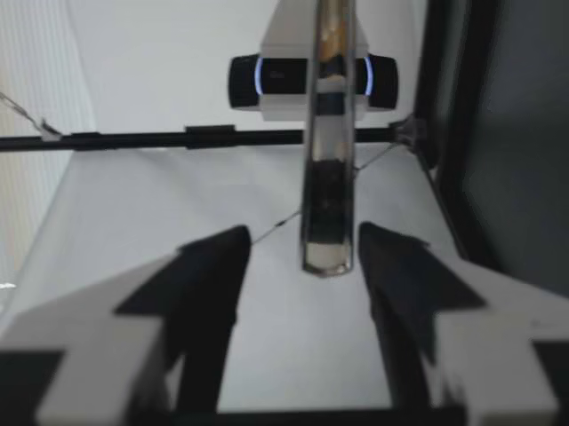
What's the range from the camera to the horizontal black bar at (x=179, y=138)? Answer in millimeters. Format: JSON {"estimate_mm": 940}
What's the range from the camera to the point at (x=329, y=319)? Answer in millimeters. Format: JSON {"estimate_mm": 684}
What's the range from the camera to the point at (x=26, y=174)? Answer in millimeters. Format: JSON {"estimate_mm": 1107}
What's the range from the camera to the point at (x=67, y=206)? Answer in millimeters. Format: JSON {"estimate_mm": 835}
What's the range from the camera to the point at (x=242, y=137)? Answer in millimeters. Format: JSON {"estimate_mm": 942}
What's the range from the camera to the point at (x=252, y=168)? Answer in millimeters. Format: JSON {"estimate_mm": 906}
